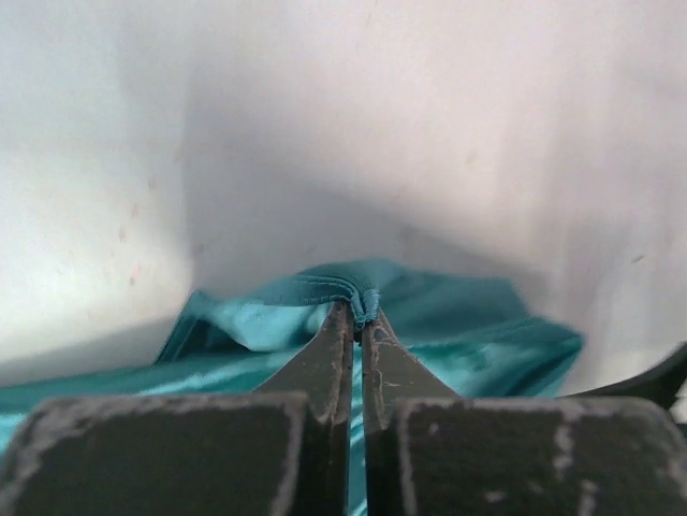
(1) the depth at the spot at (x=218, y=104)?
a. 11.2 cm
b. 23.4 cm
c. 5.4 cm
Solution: b
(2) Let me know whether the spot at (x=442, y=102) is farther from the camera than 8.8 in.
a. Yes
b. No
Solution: a
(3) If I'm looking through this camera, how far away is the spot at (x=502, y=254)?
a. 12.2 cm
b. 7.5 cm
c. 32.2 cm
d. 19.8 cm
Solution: c
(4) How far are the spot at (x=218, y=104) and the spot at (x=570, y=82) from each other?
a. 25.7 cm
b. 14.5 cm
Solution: a
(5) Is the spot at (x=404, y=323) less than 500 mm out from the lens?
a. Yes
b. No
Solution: a
